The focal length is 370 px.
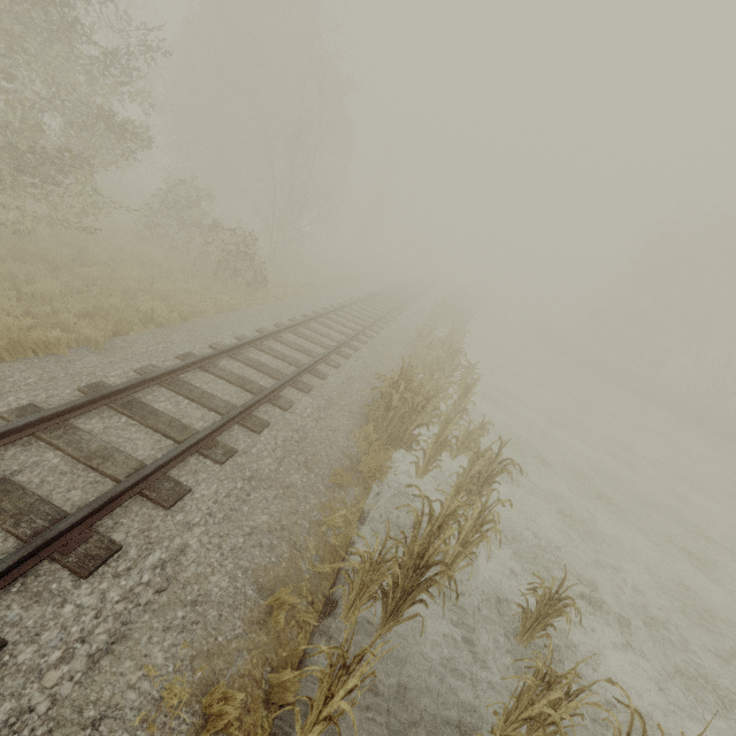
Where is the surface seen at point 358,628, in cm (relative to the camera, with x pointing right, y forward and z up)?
(-12, 464, -328)

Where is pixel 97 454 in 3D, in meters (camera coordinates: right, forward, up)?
(-3.30, 4.49, -1.06)

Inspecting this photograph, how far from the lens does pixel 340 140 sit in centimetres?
2880

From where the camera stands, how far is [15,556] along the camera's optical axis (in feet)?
10.1

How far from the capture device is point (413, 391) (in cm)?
801

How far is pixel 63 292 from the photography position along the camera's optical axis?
30.0 feet

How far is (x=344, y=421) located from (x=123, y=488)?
436 cm

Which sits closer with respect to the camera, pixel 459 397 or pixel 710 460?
pixel 459 397

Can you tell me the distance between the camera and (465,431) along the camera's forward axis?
9039 mm

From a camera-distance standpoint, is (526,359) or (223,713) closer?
(223,713)

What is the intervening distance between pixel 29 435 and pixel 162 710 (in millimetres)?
3425

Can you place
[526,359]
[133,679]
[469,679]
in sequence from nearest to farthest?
[133,679], [469,679], [526,359]

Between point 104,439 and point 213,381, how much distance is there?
7.83 ft

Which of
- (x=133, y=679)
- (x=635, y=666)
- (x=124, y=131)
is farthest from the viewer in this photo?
(x=124, y=131)

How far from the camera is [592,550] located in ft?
27.0

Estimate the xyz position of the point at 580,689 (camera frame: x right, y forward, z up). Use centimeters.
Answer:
(216, 375, -327)

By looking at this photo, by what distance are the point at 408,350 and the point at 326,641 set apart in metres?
11.2

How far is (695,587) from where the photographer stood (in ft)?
27.8

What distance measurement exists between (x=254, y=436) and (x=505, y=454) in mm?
7930

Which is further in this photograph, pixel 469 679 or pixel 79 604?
pixel 469 679

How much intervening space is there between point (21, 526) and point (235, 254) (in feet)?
42.7

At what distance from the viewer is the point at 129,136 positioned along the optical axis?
10562 millimetres

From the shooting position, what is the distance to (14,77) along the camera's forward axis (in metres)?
9.89
